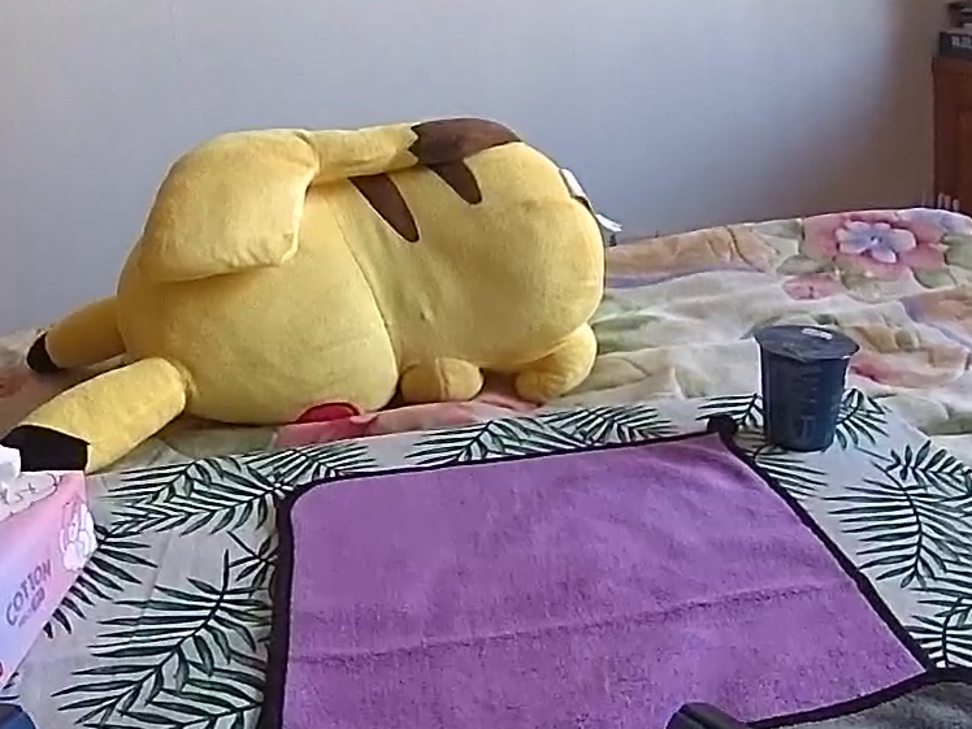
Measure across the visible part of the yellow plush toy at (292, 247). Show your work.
True size ≈ 21.3 cm
Edge pixels: (275, 131), (317, 406)
Size in the image = sqrt((317 - 275)^2 + (406 - 131)^2) = 278 px
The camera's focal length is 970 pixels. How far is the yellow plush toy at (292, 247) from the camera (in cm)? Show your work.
Depth = focal length * true size / size in the image = 970 * 21.3 / 278 = 74.3 cm
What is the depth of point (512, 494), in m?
0.542
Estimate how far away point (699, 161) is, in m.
1.682
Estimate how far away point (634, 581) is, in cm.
44.7
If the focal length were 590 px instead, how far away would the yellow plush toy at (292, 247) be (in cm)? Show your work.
Depth = focal length * true size / size in the image = 590 * 21.3 / 278 = 45.2 cm
